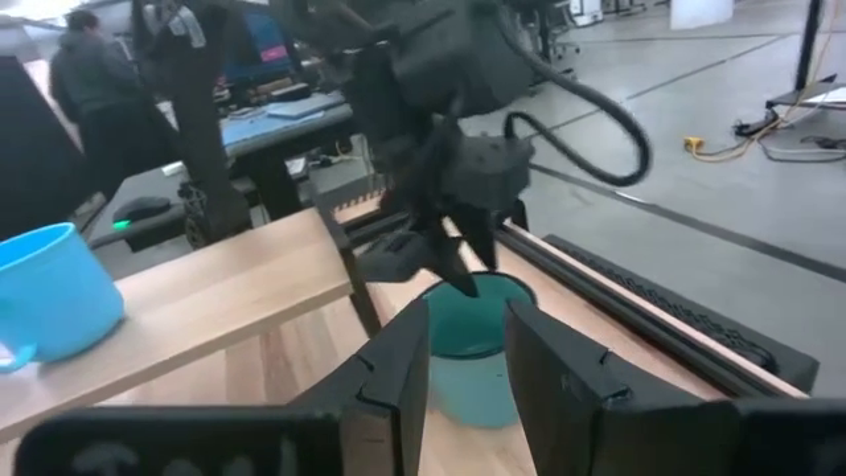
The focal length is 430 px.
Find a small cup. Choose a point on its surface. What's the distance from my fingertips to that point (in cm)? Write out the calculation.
Where the fingertips would meet: at (466, 312), depth ≈ 10.9 cm
Small cup: at (468, 370), depth ≈ 32.6 cm
Forward = object depth - fingertip depth = 32.6 - 10.9 = 21.7 cm
Right of the fingertips ≈ 2.3 cm
Down from the fingertips ≈ 8.2 cm
Total distance = √(forward² + right² + down²) = √(21.7² + 2.3² + 8.2²) = 23.3 cm
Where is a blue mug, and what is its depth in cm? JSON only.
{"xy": [60, 295], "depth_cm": 32.5}
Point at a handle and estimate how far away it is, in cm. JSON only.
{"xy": [24, 355], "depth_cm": 31.8}
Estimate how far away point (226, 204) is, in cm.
59.0
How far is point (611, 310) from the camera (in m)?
0.448
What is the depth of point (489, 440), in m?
0.361
